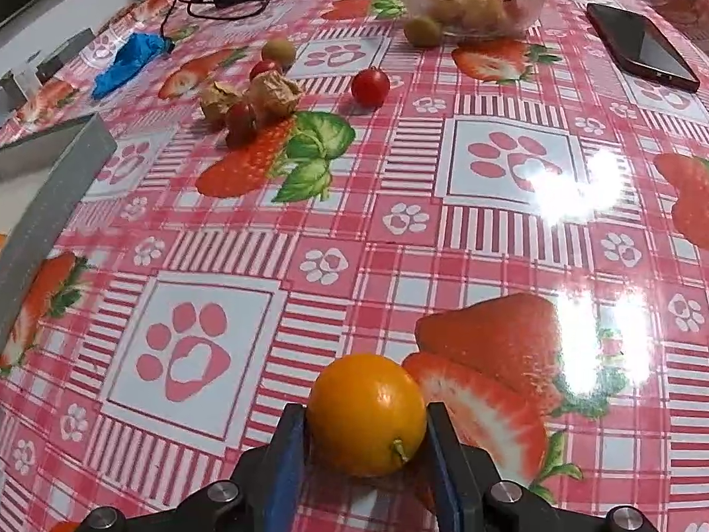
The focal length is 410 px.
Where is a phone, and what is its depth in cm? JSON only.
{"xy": [642, 52], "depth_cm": 22.9}
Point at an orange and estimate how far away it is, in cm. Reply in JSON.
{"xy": [366, 413], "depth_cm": 10.0}
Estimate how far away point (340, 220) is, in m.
0.177
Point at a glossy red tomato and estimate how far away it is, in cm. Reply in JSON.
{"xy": [369, 87], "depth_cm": 21.0}
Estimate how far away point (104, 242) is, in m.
0.197
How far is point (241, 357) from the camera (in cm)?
14.9
